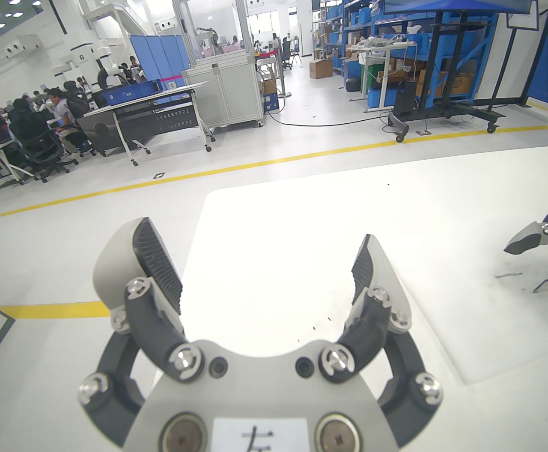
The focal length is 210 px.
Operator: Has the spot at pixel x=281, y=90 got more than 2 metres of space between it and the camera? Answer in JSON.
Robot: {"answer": true}
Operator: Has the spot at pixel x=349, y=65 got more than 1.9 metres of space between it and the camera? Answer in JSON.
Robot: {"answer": true}
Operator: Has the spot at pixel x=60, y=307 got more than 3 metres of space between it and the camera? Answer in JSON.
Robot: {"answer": false}
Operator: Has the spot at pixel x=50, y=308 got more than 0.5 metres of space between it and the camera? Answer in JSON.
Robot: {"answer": true}
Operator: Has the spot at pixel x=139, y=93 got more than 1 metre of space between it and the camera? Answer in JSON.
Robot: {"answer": true}
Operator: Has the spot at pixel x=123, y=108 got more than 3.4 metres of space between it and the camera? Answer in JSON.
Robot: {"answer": false}
